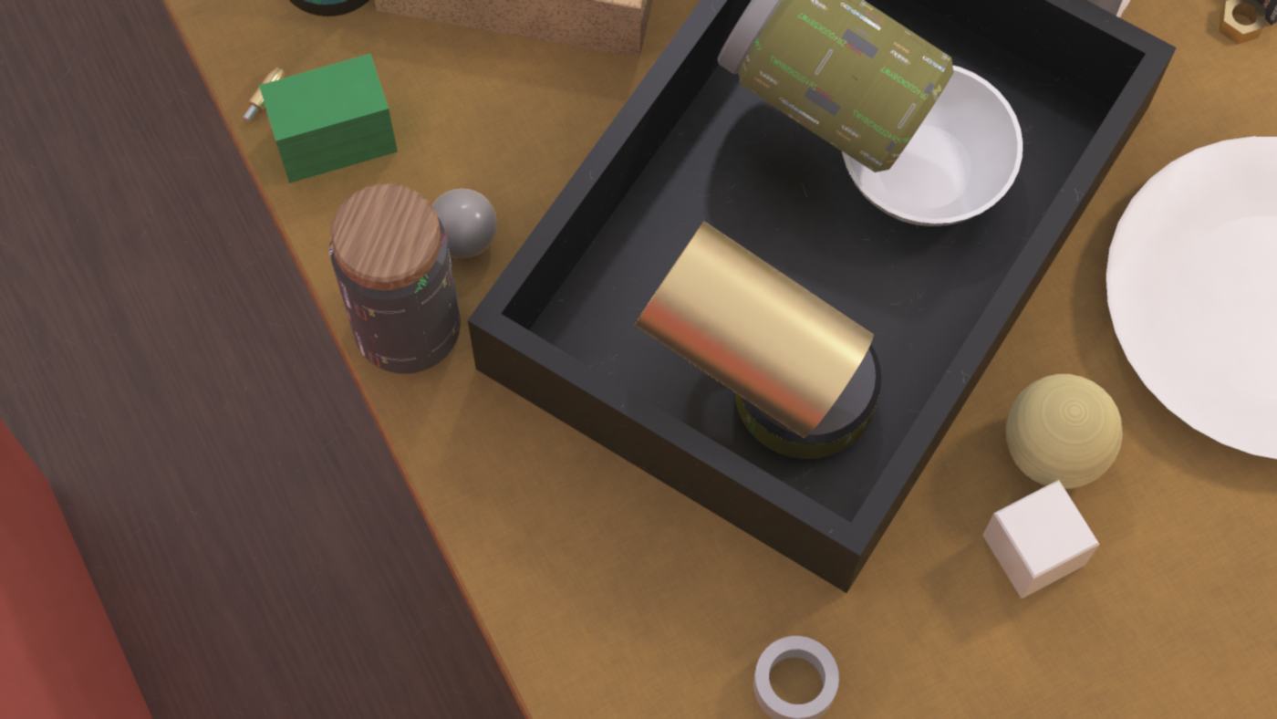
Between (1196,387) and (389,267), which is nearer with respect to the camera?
(389,267)

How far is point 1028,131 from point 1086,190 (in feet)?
0.35

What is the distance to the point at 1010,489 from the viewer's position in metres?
1.27

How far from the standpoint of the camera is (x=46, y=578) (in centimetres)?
165.4

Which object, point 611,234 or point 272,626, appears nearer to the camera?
point 611,234

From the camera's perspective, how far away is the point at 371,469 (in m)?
2.03

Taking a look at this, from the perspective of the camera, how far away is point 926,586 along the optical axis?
4.100 feet

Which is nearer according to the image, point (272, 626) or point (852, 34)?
point (852, 34)

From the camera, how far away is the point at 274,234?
2126mm

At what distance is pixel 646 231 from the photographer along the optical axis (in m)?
1.33

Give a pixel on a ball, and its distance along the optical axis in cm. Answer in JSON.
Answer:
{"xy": [466, 222], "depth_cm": 129.1}

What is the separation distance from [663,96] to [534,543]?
0.28 metres

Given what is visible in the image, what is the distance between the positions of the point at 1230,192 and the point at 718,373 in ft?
1.22

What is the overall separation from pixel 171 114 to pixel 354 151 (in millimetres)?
898

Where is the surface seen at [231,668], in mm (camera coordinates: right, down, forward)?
(-371, 282, 1960)

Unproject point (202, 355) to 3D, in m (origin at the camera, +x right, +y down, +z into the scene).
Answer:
(-0.422, -0.004, 2.076)

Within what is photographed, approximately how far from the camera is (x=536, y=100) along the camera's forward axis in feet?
4.49

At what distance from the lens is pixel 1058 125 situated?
136.1cm
